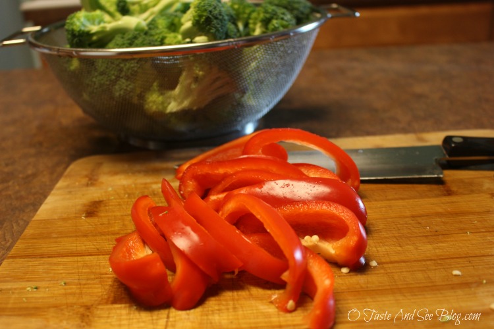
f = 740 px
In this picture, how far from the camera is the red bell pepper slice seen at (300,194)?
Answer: It's roughly 17.6 inches from the lens.
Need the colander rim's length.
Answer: I'd guess 8.1 inches.
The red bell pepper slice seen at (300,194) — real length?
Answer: Looks like 3.6 inches.
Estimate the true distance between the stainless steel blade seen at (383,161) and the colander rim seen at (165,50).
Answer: Roughly 6.7 inches in a straight line.
